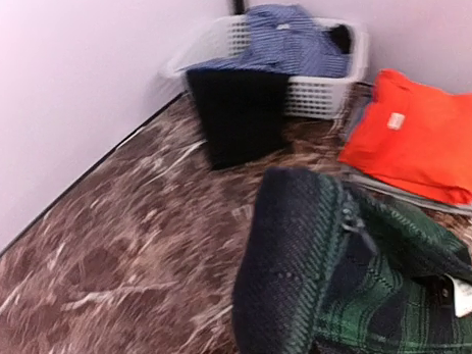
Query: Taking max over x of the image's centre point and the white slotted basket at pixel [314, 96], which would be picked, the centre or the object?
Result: the object
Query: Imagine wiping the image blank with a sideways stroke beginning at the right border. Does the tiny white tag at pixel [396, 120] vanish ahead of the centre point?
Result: yes
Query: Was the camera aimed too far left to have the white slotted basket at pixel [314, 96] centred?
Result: yes
